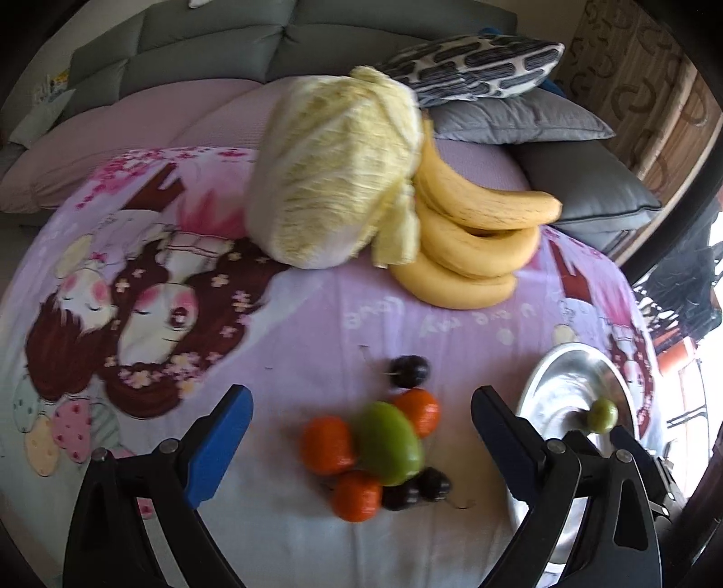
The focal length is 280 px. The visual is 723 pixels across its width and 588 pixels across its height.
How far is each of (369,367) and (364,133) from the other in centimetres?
16.3

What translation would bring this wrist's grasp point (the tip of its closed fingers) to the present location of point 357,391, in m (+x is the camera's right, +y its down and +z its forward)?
(-0.002, 0.025, 0.071)

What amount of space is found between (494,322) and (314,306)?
0.580 ft

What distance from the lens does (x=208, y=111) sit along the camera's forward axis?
44.7 centimetres

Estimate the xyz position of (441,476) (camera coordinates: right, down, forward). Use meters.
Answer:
(0.057, 0.115, 0.163)

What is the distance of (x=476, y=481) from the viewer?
0.581 ft

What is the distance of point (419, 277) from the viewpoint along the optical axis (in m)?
0.234

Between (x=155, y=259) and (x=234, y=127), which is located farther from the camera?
(x=234, y=127)

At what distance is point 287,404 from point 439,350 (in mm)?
134

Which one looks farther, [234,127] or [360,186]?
[234,127]

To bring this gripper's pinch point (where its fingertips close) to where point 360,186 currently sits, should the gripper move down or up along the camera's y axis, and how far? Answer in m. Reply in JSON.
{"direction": "up", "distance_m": 0.106}

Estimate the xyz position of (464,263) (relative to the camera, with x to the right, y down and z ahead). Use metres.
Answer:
(0.088, -0.041, 0.220)

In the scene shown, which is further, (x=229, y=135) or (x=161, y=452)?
(x=229, y=135)

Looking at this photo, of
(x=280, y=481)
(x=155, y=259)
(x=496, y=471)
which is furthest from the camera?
(x=155, y=259)

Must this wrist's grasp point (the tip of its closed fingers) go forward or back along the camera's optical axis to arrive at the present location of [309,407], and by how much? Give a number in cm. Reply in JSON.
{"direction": "forward", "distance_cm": 5.9}

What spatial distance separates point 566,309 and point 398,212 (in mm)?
287

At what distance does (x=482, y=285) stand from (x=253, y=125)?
18.24 inches

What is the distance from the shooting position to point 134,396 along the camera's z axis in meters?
0.160

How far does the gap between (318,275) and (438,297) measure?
11.1cm

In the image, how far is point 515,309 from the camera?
274 millimetres

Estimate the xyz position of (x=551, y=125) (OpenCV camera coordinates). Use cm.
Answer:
(36.9, -35.7, 34.8)

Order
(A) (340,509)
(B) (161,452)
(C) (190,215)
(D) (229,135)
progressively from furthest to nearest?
(D) (229,135), (C) (190,215), (A) (340,509), (B) (161,452)

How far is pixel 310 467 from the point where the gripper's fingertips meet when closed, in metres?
0.073

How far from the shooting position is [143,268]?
20.8 centimetres

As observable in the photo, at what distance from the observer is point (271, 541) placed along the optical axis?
0.133 meters

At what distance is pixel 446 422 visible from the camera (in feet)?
0.658

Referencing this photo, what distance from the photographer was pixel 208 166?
0.306 meters
